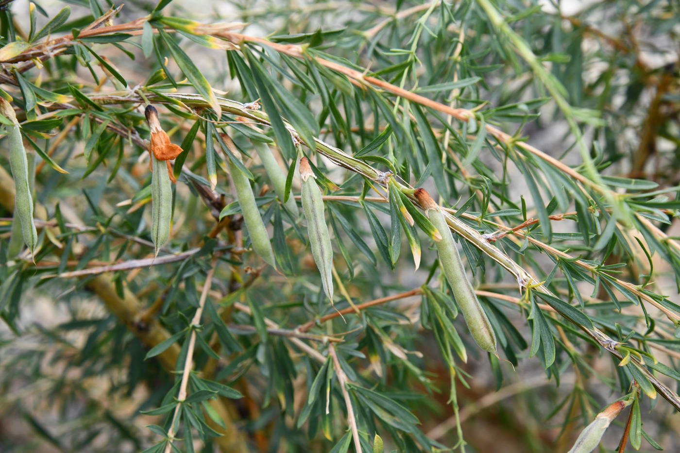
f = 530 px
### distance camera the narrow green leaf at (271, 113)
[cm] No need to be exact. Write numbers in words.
Eight centimetres

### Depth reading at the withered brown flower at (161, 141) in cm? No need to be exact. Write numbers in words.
Nine centimetres

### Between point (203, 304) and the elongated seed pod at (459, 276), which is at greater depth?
Point (203, 304)

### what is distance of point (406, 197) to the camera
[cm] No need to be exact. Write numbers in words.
Nine centimetres

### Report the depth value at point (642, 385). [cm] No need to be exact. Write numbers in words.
Nine centimetres

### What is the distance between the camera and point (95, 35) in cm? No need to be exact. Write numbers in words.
Nine centimetres

